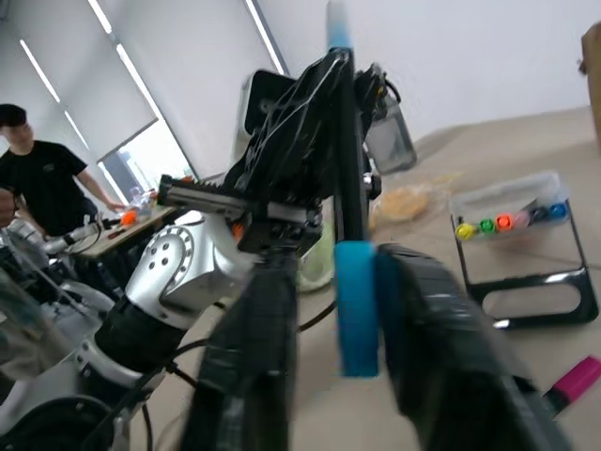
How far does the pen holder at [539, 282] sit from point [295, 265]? I get 25.0 centimetres.
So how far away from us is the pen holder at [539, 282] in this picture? The camera is 26.4 centimetres from the pen holder at [539, 282].
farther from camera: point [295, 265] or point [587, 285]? I think point [587, 285].
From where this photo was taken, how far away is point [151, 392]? Roughly 26.4 centimetres.
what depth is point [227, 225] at 19.4 centimetres from the camera.
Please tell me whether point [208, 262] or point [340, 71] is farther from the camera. The farther one is point [208, 262].
